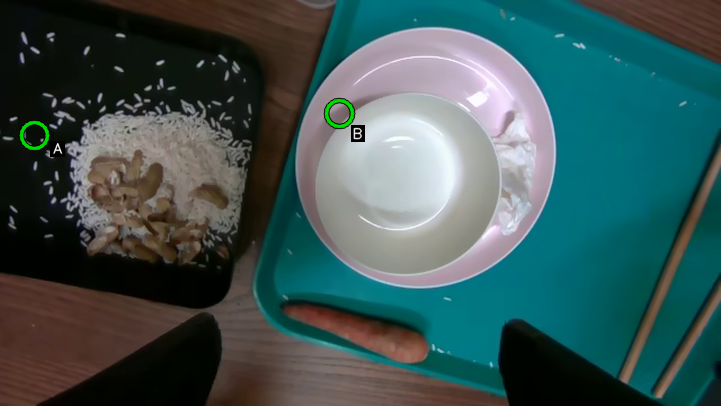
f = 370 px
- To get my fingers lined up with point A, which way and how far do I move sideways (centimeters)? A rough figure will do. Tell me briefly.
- 24 cm to the left.
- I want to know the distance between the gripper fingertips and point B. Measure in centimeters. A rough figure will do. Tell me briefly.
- 19 cm away.
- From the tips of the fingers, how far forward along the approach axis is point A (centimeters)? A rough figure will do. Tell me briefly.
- Estimated 19 cm.
